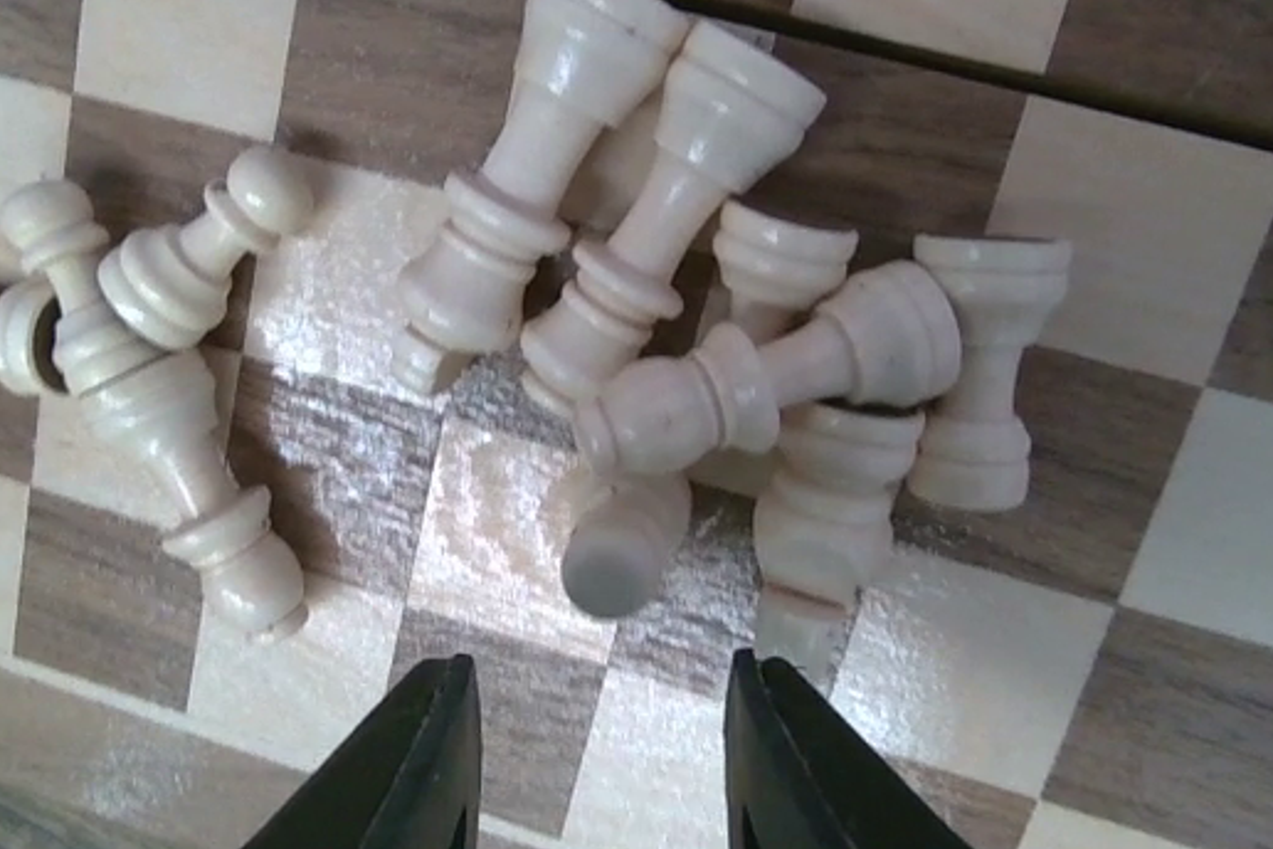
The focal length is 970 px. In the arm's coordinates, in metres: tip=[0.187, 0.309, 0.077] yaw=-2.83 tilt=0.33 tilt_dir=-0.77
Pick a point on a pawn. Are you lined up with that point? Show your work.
Pawn: pixel (164, 280)
Going straight down, the gripper lands at: (623, 646)
Error right in the picture ≈ -0.060 m
Error up in the picture ≈ 0.041 m
Picture right, in the arm's axes = (cos(yaw), sin(yaw)) = (cos(-2.83), sin(-2.83)) = (-0.952, -0.307)
Picture up, in the arm's axes = (-sin(yaw), cos(yaw)) = (0.307, -0.952)
Move = error right * picture right + error up * picture up = -0.060 * (-0.952, -0.307) + 0.041 * (0.307, -0.952) = (0.070, -0.021) m
New position = tip + move = (0.187, 0.309) + (0.070, -0.021) = (0.257, 0.288) m
Distance to move = sqrt(0.070^2 + (-0.021)^2) = 0.073 m
Lined up (within 0.02 m)? 0.073 >= 0.02, so no
